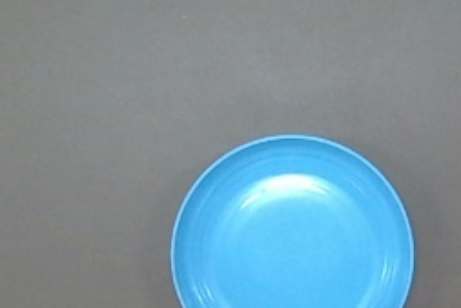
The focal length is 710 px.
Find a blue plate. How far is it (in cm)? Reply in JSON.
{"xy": [292, 237], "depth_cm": 59.2}
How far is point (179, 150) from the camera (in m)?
0.590
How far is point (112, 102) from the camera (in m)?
0.587
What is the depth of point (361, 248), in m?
0.591
